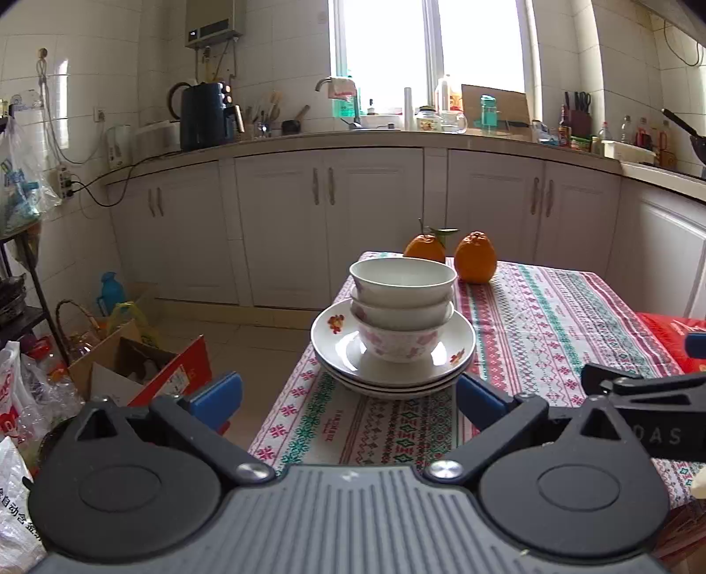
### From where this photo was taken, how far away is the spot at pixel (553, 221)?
Around 1.078 m.

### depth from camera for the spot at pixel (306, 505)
Its depth is about 0.047 m.

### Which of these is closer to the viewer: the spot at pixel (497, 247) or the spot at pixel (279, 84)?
Going with the spot at pixel (497, 247).

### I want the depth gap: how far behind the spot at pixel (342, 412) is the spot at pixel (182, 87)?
1.106 m, approximately.

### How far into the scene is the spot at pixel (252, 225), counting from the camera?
Roughly 1.319 m from the viewpoint.

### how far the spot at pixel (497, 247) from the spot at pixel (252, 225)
Approximately 0.996 m.

